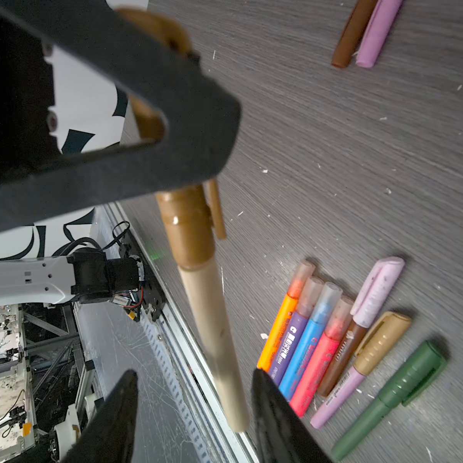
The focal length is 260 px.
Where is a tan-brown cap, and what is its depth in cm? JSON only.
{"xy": [388, 328], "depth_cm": 19.7}
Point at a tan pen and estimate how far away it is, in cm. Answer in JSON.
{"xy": [190, 219], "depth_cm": 6.7}
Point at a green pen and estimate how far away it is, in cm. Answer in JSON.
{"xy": [424, 364], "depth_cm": 18.1}
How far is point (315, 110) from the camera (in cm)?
24.6
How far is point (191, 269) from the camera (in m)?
0.07
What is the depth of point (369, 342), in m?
0.21
